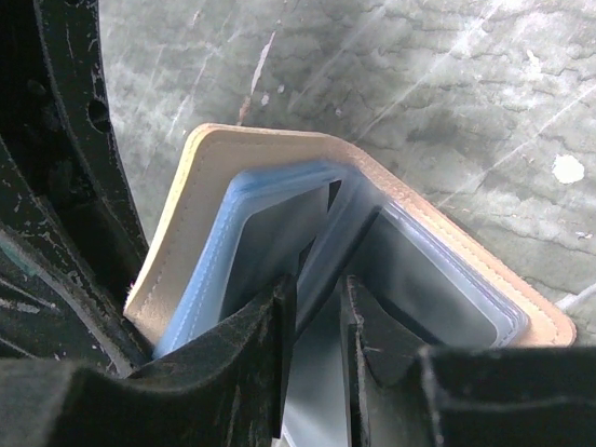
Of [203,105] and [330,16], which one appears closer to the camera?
[330,16]

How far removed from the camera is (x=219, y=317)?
0.12 m

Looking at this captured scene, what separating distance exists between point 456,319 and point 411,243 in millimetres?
26

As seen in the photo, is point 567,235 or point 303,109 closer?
point 567,235

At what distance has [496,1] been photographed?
12.4 centimetres

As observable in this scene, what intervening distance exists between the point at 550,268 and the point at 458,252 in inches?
0.95

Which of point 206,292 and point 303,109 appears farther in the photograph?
point 303,109

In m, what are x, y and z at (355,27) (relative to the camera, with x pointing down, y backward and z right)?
(-0.065, -0.155, 0.019)

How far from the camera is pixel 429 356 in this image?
1.33 inches

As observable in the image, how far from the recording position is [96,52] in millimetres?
135

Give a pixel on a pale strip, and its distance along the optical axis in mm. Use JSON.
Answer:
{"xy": [316, 402], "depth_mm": 167}

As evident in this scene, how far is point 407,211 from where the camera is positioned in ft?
0.46

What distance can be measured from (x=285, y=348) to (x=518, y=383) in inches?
4.20

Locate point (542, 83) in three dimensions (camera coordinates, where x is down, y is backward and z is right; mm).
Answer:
(-37, -118, 64)

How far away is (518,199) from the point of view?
123 mm

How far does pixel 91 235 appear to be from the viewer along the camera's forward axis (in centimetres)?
12.8

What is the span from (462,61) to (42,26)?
110mm

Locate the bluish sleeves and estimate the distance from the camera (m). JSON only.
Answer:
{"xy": [441, 284], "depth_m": 0.134}

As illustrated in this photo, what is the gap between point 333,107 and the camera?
16.2 cm
